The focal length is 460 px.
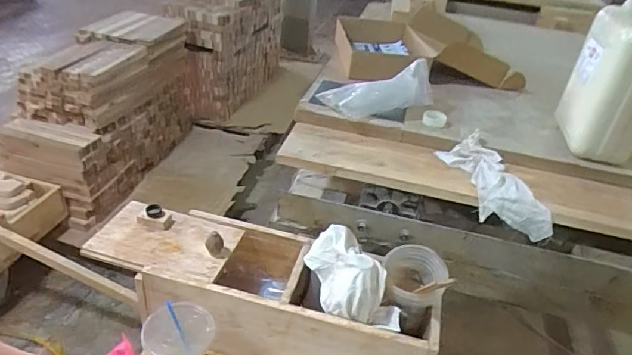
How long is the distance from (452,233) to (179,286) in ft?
1.646

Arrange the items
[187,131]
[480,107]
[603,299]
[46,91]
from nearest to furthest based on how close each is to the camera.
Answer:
1. [603,299]
2. [480,107]
3. [46,91]
4. [187,131]

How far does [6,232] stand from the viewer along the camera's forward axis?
136.2cm

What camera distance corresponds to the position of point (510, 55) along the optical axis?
142.0cm

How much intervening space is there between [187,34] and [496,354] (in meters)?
1.737

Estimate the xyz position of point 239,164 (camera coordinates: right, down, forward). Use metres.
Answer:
(-0.344, -0.060, 2.092)

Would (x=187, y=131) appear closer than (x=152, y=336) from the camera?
No

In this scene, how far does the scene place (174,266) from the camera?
31.87 inches

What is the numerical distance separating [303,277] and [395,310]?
0.589 feet

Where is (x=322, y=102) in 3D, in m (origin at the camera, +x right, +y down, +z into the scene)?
(0.014, -0.155, 0.966)

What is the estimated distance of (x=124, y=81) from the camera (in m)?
1.649

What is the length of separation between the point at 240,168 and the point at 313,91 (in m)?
1.107

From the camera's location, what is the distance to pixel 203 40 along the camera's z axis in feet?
6.798

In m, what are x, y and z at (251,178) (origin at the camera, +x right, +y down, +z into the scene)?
(-0.286, 0.007, 2.044)

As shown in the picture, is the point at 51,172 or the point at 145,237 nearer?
the point at 145,237

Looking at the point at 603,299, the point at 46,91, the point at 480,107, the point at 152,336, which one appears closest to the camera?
the point at 152,336

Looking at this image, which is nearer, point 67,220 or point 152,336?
point 152,336

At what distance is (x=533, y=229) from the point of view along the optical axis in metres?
0.801

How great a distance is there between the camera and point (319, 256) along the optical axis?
806mm

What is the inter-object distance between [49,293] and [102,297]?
7.36 inches

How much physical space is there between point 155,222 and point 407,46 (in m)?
0.863

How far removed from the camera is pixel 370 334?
0.742 metres

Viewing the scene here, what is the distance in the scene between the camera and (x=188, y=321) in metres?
0.765
